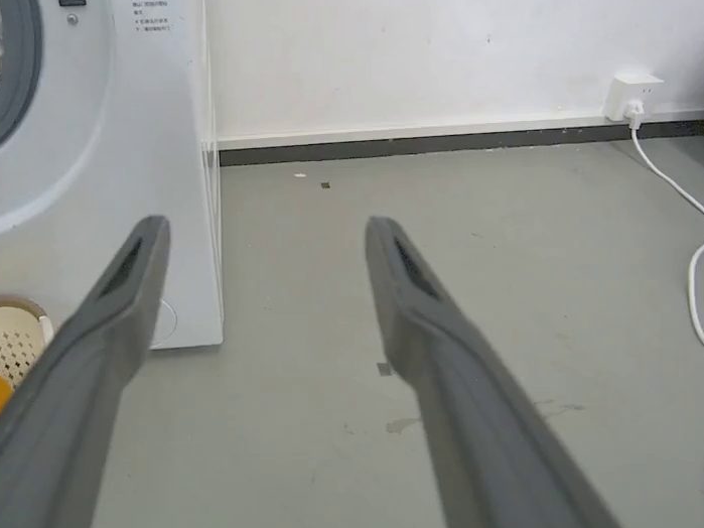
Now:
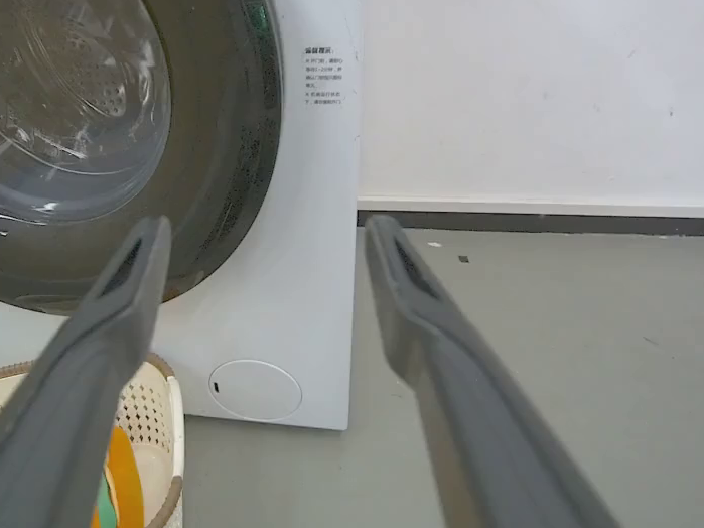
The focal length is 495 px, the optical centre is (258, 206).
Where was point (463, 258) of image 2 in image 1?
[325, 184]
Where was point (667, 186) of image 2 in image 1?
[490, 106]
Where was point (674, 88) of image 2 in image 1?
[489, 17]
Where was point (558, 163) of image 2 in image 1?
[400, 91]
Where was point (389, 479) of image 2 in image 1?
[263, 380]
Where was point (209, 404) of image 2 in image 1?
hidden
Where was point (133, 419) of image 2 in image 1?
[12, 366]
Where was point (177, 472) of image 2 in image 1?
hidden
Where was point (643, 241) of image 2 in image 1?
[474, 155]
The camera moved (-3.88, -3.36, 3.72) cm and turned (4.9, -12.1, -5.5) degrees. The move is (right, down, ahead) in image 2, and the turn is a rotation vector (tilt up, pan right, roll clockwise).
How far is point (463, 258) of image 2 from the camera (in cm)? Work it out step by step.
In image 1: (325, 184)
Lens distortion: small
Corrected for the turn = (325, 184) rotated by (-4.9, 12.1, 5.5) degrees = (436, 239)
Parallax in x = 436 - 463 = -27 px
Pixels from centre = 436 - 258 = 178 px
Depth = (focal length * move right - pixels from centre * move ahead) / parallax = (495 * (-3.88) - 178 * 3.72) / (-27) = (-1920.6 - 662.16) / (-27) = -2582.76 / (-27) = 95.7 cm
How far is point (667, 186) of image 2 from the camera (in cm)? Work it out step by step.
In image 1: (490, 106)
Lens distortion: too large to triangulate
Depth: about 90.6 cm
